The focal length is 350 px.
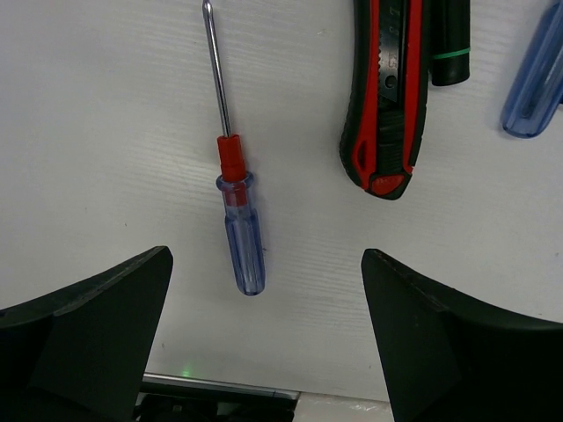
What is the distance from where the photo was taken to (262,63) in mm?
166

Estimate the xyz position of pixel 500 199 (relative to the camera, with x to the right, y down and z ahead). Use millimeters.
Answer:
(132, -10, 203)

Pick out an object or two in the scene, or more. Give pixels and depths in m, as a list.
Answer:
- white table [106, 105]: 0.175 m
- red-and-black utility knife [385, 97]: 0.163 m
- blue-handled screwdriver [239, 224]: 0.195 m

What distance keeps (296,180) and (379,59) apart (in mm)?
75

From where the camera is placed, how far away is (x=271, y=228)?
21.1cm

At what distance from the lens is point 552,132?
0.183 m

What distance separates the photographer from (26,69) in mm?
166

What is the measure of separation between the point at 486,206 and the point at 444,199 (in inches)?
1.08

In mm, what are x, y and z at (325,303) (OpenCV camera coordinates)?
(33, 61, 241)

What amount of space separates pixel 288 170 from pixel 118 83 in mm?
98

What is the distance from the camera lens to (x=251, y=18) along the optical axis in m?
0.157

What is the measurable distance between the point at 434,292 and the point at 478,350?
0.031 meters

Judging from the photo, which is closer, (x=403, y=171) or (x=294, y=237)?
(x=403, y=171)

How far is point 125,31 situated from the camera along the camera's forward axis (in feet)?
0.521

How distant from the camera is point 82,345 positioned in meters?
0.083

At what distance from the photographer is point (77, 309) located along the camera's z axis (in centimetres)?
8.2

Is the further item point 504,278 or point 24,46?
point 504,278

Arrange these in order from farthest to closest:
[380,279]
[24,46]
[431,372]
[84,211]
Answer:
1. [84,211]
2. [24,46]
3. [380,279]
4. [431,372]
